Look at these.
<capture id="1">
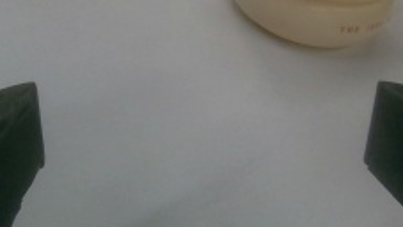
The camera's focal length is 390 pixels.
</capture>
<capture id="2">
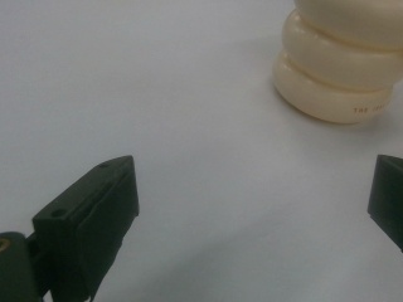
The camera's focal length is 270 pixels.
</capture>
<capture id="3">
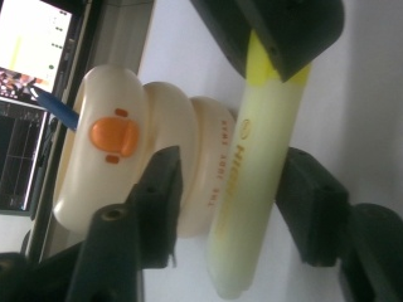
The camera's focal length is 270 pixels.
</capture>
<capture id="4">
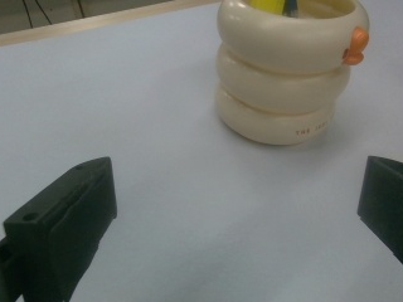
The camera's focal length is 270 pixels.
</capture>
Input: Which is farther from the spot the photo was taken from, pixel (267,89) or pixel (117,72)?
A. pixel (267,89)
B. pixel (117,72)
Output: B
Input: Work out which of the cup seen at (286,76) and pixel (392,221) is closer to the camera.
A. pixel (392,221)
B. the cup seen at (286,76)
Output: A
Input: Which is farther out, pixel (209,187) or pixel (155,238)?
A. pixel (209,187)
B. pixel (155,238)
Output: A
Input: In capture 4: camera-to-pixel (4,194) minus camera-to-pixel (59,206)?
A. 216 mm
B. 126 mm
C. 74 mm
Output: B
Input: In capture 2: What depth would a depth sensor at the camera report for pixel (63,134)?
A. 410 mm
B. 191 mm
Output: B
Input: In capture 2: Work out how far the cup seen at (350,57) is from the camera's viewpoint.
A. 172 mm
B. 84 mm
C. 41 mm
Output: A
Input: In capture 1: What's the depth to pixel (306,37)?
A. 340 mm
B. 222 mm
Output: B
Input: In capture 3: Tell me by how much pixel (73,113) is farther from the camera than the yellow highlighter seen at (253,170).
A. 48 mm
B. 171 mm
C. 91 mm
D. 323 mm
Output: C
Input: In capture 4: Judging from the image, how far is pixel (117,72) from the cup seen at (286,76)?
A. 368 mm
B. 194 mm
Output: B
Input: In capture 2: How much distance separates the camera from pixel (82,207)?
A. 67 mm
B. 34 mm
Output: A
